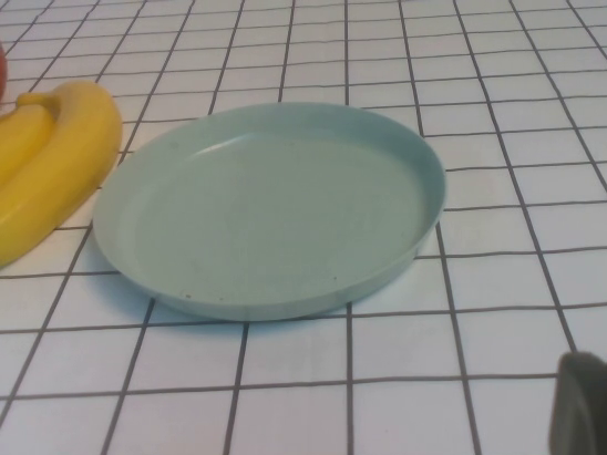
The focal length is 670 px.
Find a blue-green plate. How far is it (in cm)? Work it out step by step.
Pixel: (271, 209)
Endpoints: (93, 212), (440, 212)
Size in pixels = 440 - 93 = 347 px
Actual size: about 19.2 cm
Depth = focal length * actual size / size in pixels = 670 * 19.2 / 347 = 37.1 cm
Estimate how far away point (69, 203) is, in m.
0.399
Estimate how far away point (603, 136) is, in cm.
45.6
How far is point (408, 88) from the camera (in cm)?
53.0
